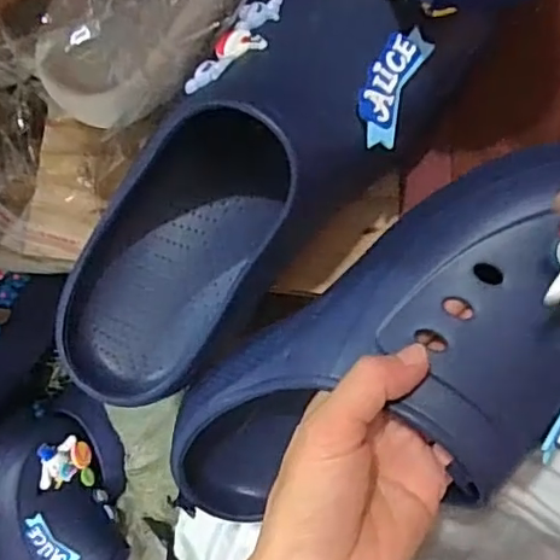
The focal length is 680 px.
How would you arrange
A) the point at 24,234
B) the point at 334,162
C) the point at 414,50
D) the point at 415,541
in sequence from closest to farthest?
the point at 415,541, the point at 414,50, the point at 334,162, the point at 24,234

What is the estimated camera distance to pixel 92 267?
377 millimetres

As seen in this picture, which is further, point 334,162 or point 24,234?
point 24,234

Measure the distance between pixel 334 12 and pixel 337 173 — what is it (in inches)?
3.24

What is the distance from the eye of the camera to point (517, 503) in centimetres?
44.2

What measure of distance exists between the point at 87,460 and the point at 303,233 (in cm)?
46.4

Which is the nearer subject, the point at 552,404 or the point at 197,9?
the point at 552,404

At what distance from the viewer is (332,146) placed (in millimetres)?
375

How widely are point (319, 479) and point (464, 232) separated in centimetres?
12.7

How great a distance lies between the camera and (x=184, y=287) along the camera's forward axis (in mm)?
383

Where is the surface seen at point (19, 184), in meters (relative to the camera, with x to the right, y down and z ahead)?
(-0.153, -0.056, 0.417)

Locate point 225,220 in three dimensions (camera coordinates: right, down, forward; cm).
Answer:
(-3.0, -3.3, 38.3)

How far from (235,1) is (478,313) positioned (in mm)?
195

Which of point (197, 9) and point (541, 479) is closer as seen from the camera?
point (197, 9)

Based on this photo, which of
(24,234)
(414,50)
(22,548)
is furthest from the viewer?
(22,548)

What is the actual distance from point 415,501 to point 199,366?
13.2 centimetres

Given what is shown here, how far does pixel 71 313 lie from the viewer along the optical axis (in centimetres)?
37.7

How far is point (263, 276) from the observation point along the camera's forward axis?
0.381m

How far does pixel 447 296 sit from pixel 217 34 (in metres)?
0.173

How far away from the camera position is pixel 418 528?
277 millimetres

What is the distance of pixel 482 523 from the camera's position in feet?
1.374

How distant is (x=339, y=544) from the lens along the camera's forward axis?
251 mm

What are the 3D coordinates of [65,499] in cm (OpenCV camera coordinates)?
(-21.5, 22.1, 69.9)
